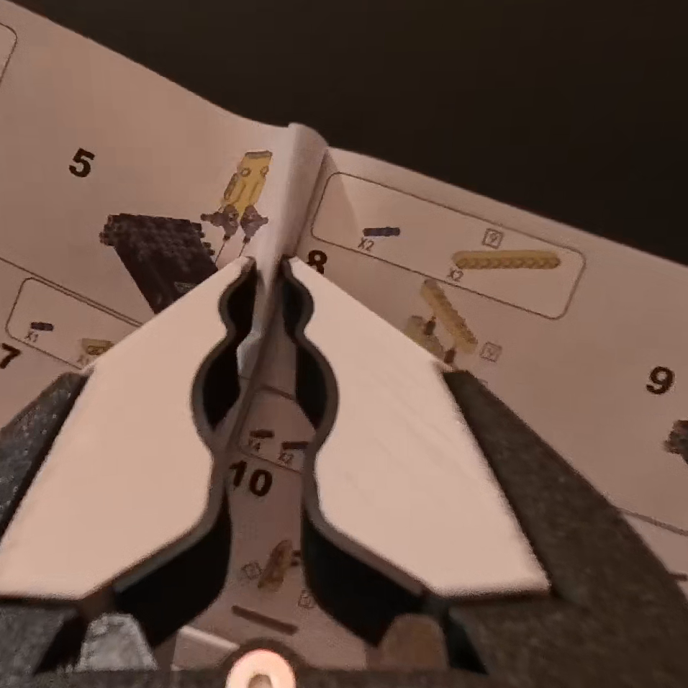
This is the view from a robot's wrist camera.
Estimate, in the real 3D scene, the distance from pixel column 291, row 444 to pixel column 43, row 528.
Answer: 91mm
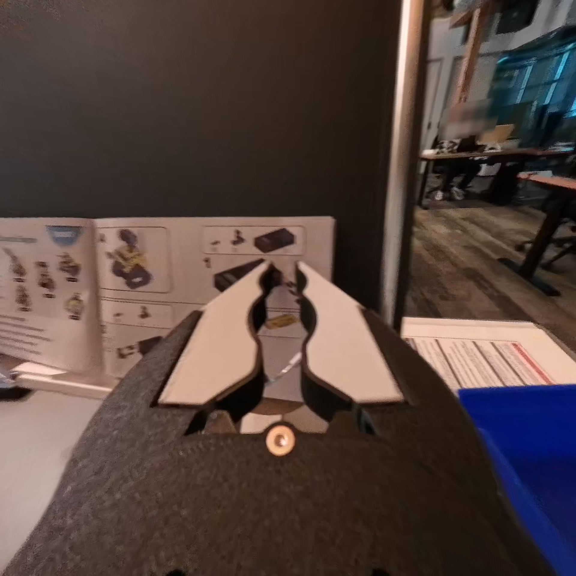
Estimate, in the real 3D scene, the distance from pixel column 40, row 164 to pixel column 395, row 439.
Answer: 279mm
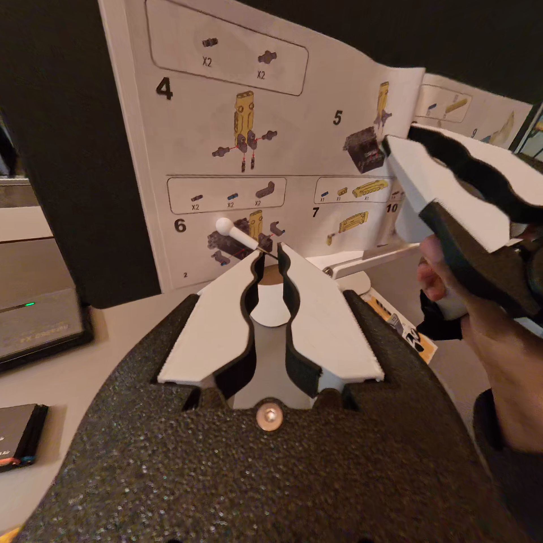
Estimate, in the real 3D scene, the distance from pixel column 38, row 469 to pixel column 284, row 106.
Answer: 303mm
